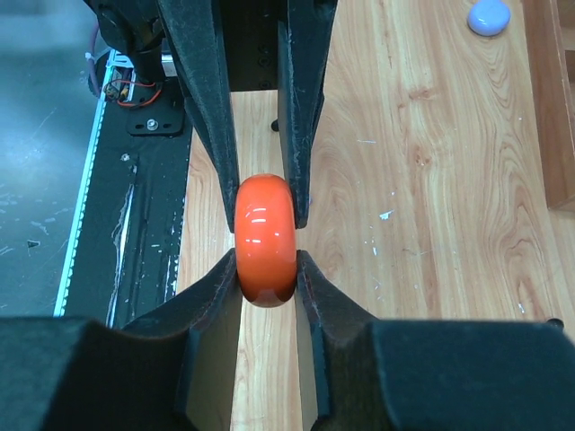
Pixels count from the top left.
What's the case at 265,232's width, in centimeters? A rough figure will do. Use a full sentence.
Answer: The physical width of the case at 265,232 comes out to 2 cm.
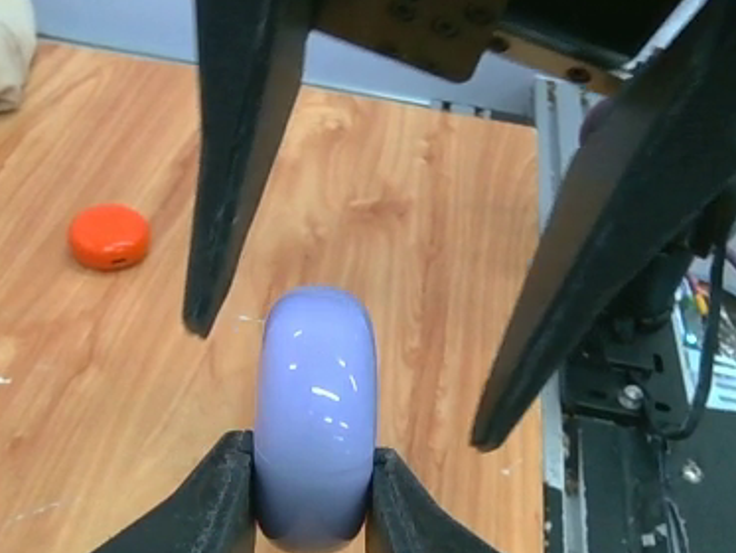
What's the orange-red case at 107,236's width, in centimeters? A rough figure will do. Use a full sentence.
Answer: The physical width of the orange-red case at 107,236 comes out to 5 cm.
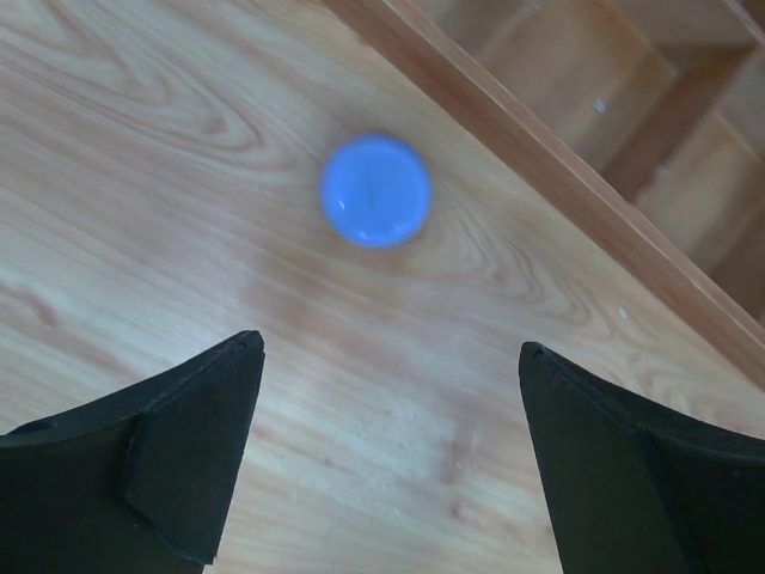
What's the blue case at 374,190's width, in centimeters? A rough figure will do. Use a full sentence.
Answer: The physical width of the blue case at 374,190 comes out to 5 cm.
